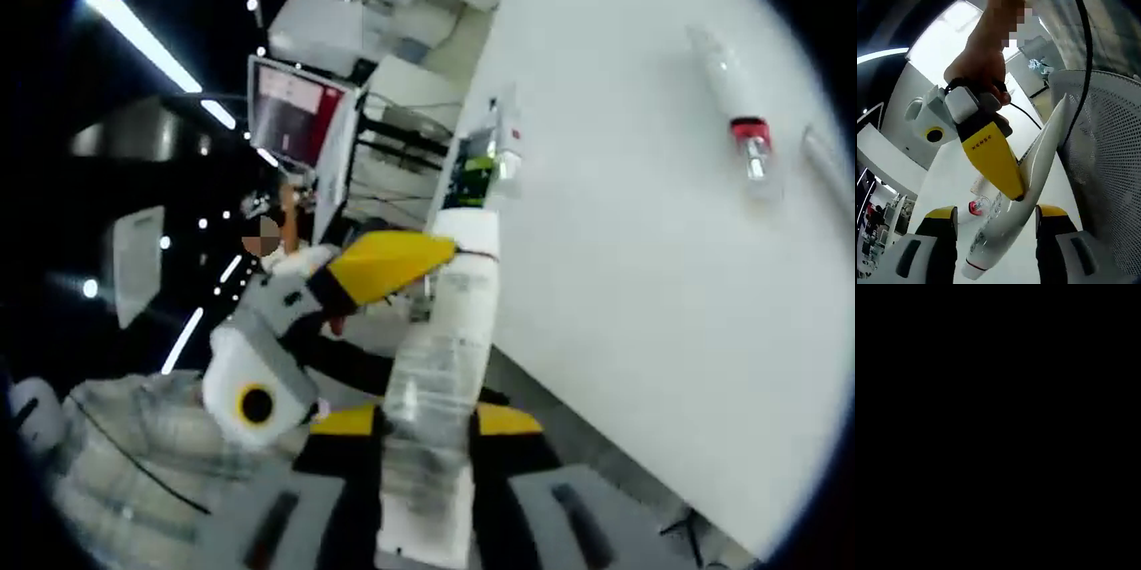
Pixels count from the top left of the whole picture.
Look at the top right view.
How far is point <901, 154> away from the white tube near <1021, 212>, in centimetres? 317.8 cm
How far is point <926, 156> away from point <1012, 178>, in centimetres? 372.1 cm
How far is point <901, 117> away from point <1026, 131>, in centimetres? 334.3 cm
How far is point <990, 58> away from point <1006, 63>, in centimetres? 223.4 cm
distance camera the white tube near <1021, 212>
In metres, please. 0.069 m
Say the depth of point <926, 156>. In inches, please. 123.3 in
